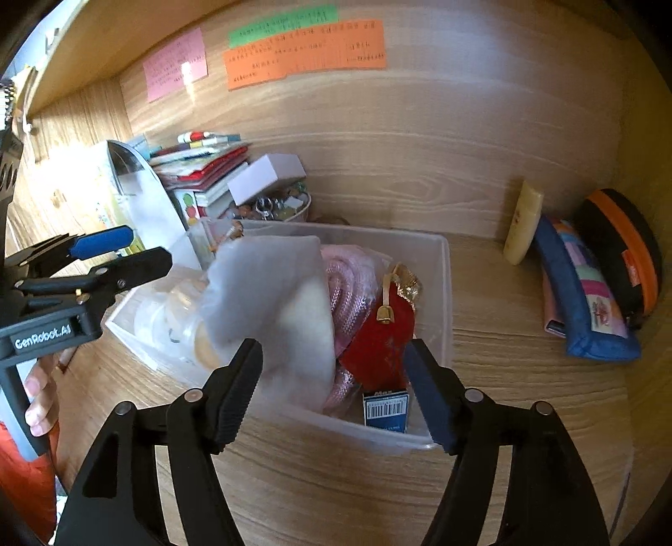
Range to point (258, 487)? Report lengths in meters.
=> 0.135 meters
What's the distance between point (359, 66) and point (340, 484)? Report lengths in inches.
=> 15.1 inches
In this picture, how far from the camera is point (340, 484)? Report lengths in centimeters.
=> 13.5 centimeters
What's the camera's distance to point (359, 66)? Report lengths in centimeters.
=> 21.3 centimeters
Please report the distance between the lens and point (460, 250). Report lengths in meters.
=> 0.297 meters
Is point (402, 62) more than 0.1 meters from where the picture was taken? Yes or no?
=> yes
